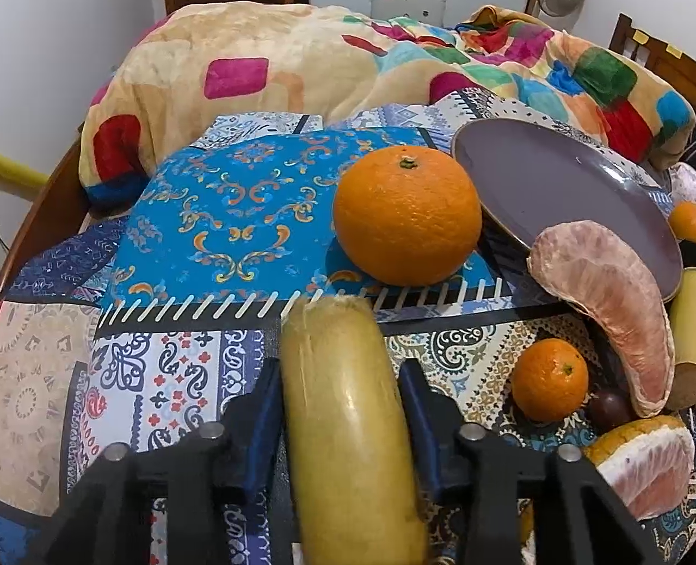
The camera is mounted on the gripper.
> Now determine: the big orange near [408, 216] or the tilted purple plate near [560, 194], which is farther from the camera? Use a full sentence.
Of the big orange near [408, 216] and the tilted purple plate near [560, 194], the one with the larger depth is the tilted purple plate.
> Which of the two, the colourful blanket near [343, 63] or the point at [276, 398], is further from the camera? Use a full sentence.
Checking the colourful blanket near [343, 63] against the point at [276, 398], the farther from the camera turns out to be the colourful blanket near [343, 63].
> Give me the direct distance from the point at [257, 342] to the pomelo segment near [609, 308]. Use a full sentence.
The pomelo segment near [609, 308] lies at a distance from the point at [257, 342] of about 15.1 cm.
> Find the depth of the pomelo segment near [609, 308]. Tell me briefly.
The depth of the pomelo segment near [609, 308] is 11.0 cm.
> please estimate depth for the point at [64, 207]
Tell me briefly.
The camera depth at the point at [64, 207] is 36.2 cm.
